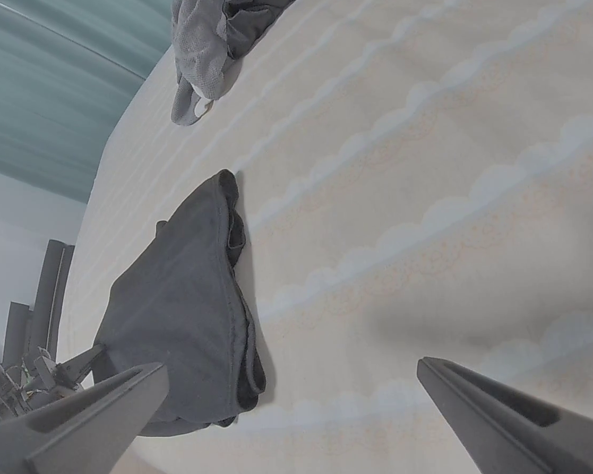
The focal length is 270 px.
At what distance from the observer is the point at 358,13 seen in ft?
0.722

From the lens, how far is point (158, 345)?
0.839ft

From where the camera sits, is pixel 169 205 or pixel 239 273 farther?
pixel 169 205

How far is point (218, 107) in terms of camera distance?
0.359 m

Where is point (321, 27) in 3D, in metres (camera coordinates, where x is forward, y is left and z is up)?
(0.254, -0.030, 0.228)

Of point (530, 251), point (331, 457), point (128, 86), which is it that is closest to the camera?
point (530, 251)

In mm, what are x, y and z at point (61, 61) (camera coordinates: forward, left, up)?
(1136, 1415, 1057)

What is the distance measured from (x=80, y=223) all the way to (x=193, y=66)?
2750mm

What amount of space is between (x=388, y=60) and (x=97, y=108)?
2.089 m

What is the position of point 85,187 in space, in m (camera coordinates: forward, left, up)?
(2.145, 1.971, 0.454)

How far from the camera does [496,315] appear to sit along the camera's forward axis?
104mm

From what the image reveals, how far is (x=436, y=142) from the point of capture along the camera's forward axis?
0.475ft

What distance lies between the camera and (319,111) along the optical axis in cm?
21.8

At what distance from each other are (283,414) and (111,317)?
1.168 ft

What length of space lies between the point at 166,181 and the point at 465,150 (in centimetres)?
40.9

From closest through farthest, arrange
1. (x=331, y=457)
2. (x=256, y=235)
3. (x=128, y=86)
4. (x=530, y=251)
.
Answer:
(x=530, y=251) → (x=331, y=457) → (x=256, y=235) → (x=128, y=86)

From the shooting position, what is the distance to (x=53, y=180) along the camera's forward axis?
1.946 m

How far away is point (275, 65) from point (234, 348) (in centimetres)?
30.3

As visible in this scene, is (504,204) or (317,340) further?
(317,340)

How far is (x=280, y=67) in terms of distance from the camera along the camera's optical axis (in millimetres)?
283

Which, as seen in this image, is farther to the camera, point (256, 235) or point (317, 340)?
point (256, 235)

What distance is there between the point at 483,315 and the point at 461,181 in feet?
0.222

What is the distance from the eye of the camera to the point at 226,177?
0.260m
